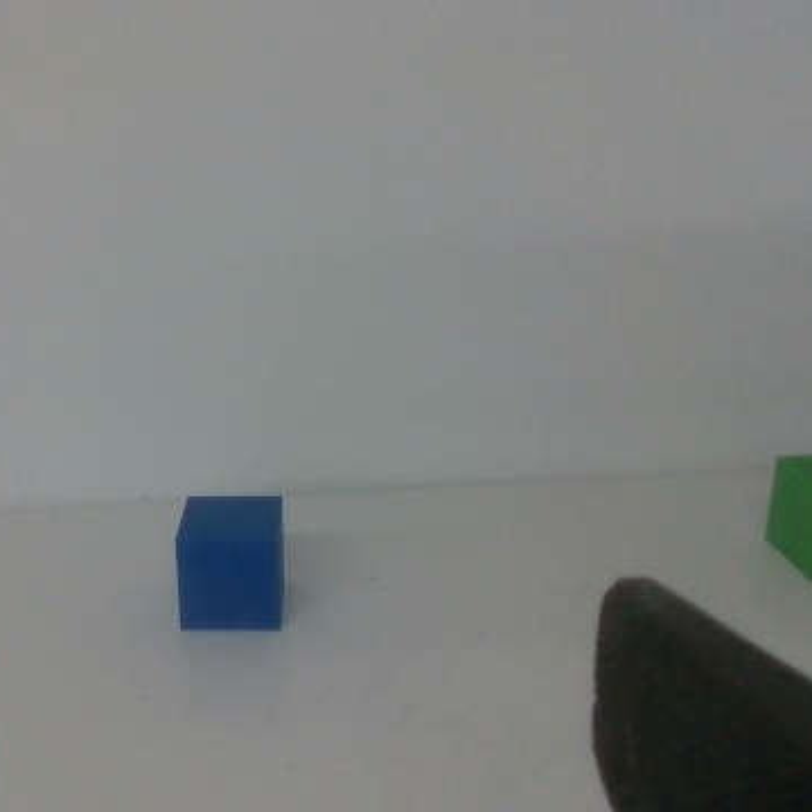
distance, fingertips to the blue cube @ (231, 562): 0.386 metres
